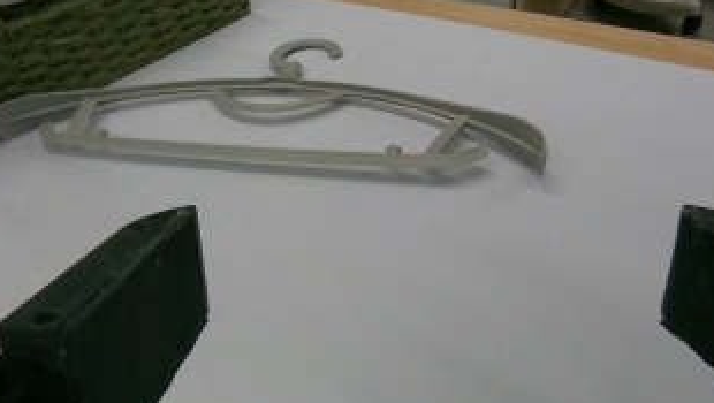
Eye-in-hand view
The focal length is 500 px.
<question>Compute the depth of the point at (563,127) in camera coordinates. [inches]</question>
<answer>13.1</answer>
<question>is the camera less than 8.4 in away from the point at (213,148)</question>
<answer>no</answer>
<question>Is the point at (339,351) less than 4 in from the camera?</question>
<answer>no</answer>
<question>Which is closer: the point at (441,203), the point at (643,14)?</question>
<answer>point at (441,203)</answer>
<question>What's the distance to the point at (464,371) from the camera position? [inches]</question>
<answer>8.5</answer>
<question>the depth at the point at (712,17)? [inches]</question>
<answer>64.1</answer>
